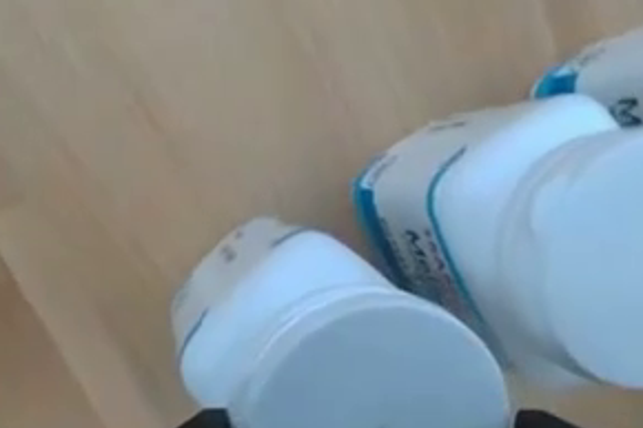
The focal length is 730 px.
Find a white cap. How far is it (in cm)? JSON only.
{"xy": [635, 260], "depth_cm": 10.7}
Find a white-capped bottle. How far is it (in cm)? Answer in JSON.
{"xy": [570, 227], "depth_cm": 10.5}
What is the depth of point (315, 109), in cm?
17.1
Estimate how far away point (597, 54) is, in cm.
16.4
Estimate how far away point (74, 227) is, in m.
0.163
